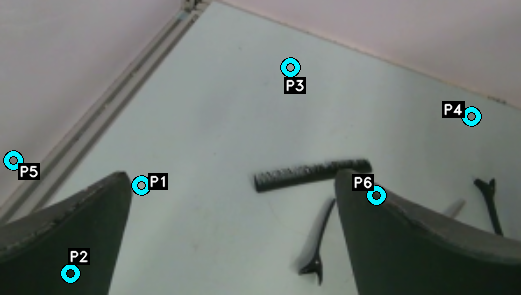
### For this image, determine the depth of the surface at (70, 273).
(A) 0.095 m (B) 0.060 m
(A) 0.095 m

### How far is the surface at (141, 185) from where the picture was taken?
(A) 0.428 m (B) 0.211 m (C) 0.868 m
(A) 0.428 m

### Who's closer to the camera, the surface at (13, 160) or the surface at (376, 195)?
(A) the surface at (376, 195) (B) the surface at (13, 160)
(A) the surface at (376, 195)

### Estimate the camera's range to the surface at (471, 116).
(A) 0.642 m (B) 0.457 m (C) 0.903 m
(A) 0.642 m

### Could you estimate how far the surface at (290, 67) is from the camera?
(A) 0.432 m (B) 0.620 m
(B) 0.620 m

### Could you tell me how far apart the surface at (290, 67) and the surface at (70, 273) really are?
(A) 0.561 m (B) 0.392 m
(A) 0.561 m

